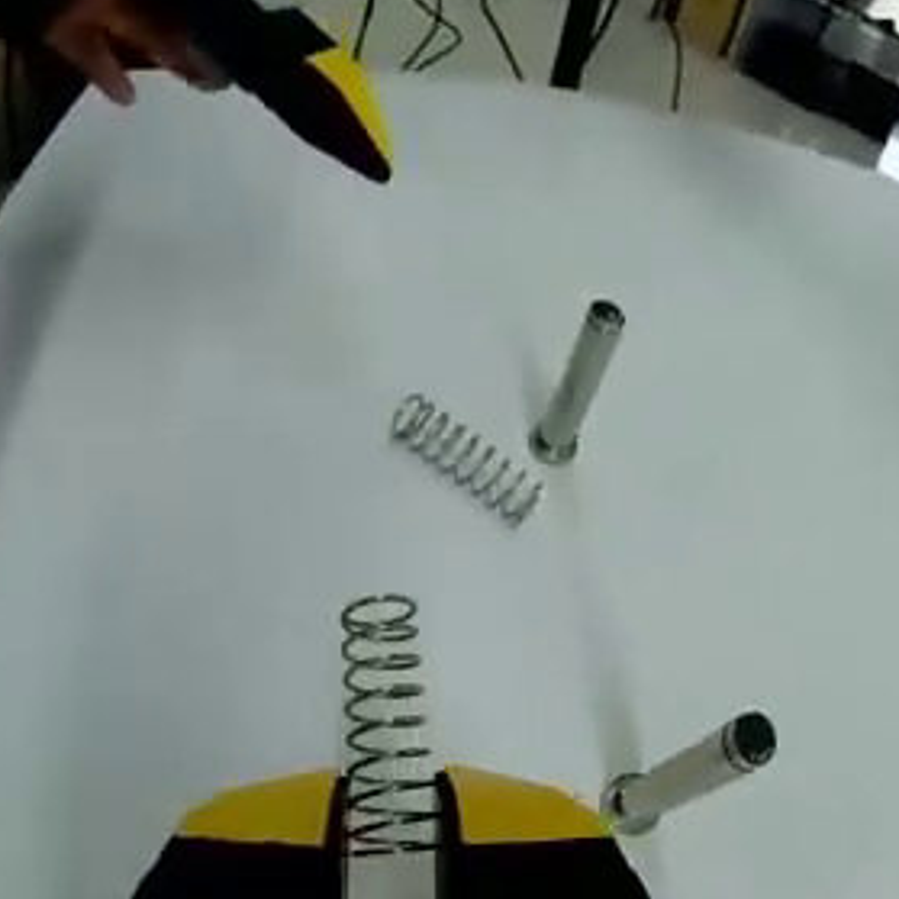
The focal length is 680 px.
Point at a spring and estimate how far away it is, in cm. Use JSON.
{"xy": [446, 443], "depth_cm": 22.0}
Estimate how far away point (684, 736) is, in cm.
16.8
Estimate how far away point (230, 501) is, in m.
0.203
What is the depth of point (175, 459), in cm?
21.1
